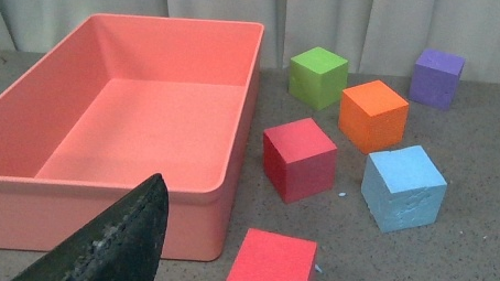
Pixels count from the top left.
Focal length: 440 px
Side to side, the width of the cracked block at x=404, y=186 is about 3.5 in.
